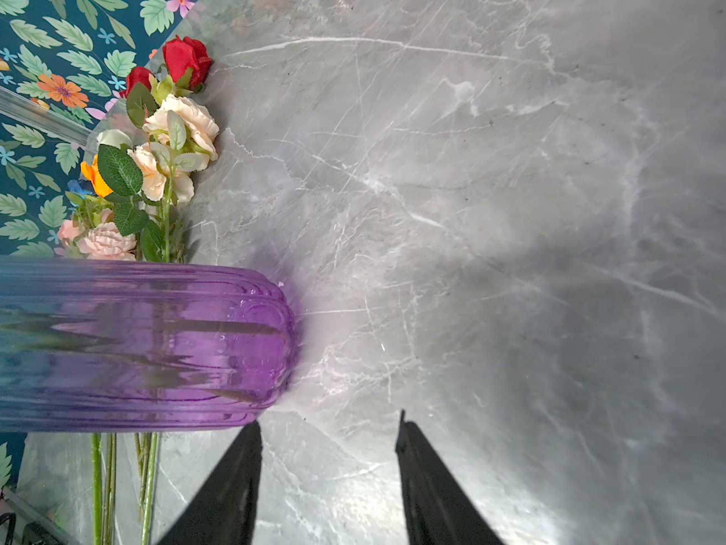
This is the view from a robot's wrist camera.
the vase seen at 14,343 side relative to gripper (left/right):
left
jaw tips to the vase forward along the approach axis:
5.9 cm
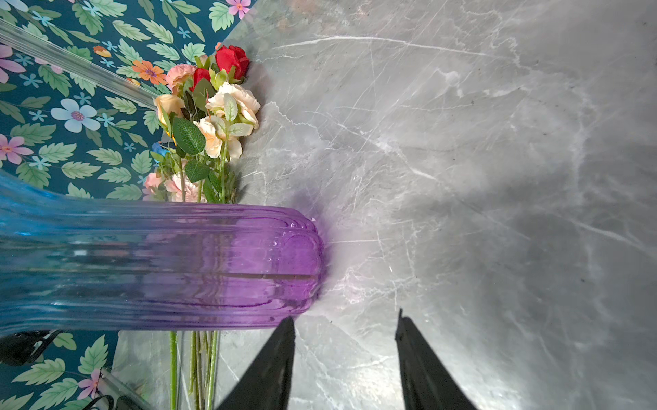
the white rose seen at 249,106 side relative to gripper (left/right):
left
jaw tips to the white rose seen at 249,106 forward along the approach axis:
31.0 cm
